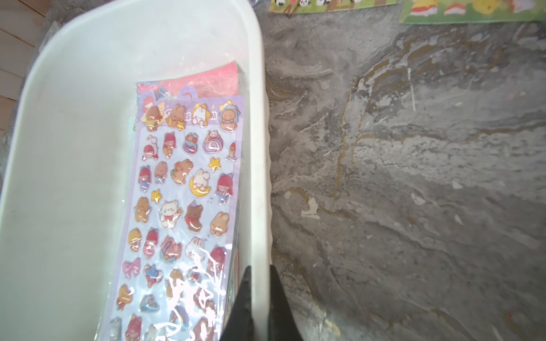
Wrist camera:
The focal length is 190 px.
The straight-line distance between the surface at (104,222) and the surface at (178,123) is 10 centimeters.
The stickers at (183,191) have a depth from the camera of 13 centimeters.
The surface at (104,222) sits 16 centimeters from the camera.
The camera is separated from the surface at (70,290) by 13 centimeters.
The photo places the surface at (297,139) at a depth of 14 centimeters.
